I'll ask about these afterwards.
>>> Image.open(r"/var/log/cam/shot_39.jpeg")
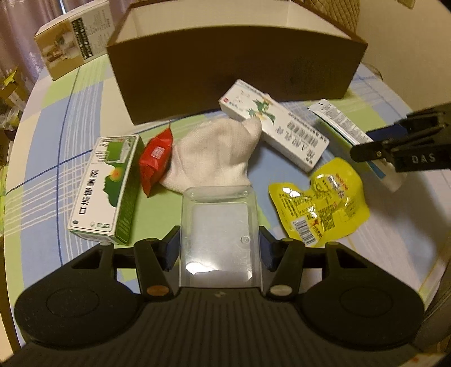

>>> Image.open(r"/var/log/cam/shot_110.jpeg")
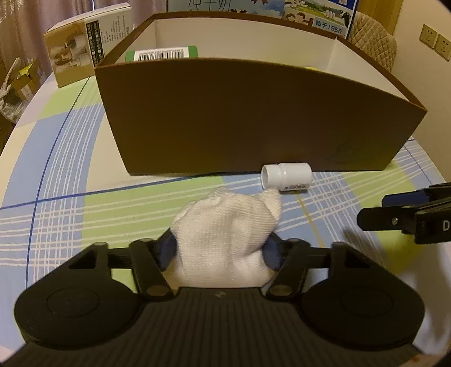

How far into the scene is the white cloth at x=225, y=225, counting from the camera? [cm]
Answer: approx. 11.7 centimeters
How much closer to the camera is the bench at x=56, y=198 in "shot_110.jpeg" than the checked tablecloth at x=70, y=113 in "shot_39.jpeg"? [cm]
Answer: 9.7 centimeters
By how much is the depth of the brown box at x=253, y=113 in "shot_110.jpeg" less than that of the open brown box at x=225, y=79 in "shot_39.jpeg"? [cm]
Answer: 7.7 centimeters
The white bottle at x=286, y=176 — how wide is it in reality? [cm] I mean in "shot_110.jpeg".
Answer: approx. 2.8 centimeters
